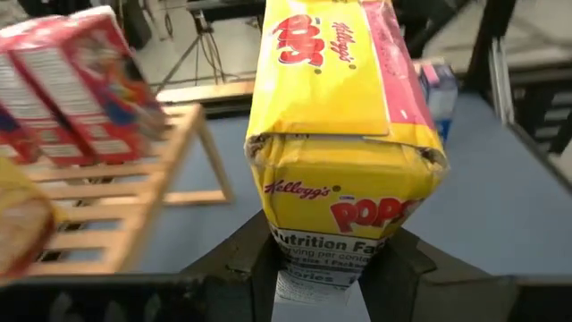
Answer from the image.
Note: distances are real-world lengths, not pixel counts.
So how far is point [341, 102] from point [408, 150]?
1.8 centimetres
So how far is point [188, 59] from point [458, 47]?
274.6 centimetres
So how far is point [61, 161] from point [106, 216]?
10.3 centimetres
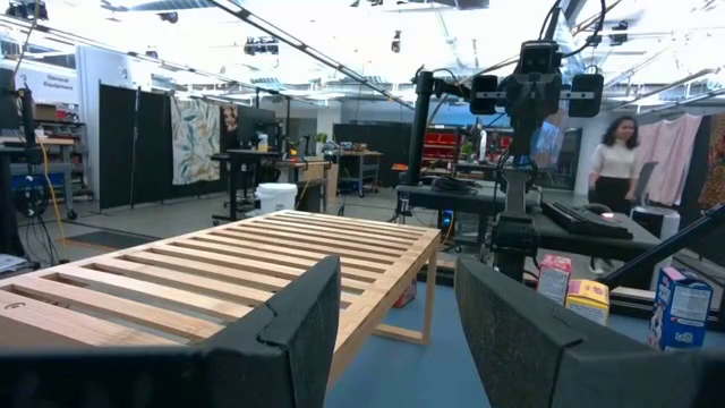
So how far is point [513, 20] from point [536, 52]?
411.8 centimetres
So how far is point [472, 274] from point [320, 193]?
458.2 centimetres
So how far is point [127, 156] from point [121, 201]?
50.7 centimetres
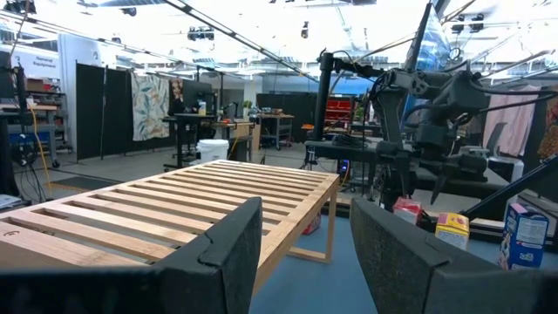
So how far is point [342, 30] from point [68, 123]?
429.9 centimetres
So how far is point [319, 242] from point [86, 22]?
527.3 centimetres
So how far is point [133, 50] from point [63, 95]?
124.3 centimetres
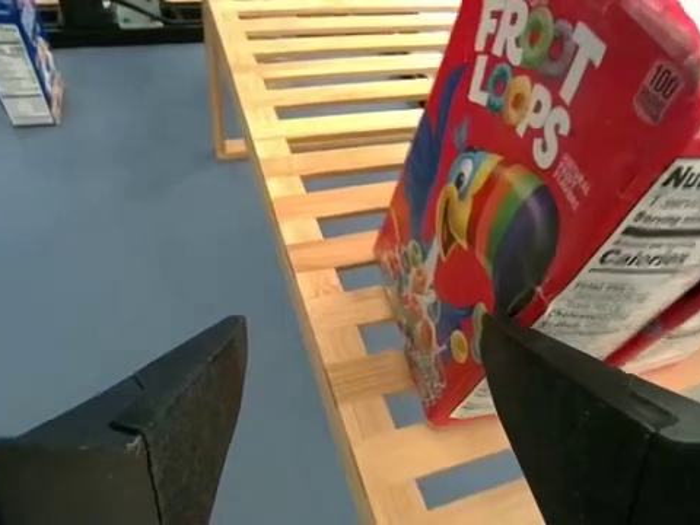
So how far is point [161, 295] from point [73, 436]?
31.3 centimetres
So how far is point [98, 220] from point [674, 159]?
40.3 centimetres
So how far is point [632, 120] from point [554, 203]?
2.0 centimetres
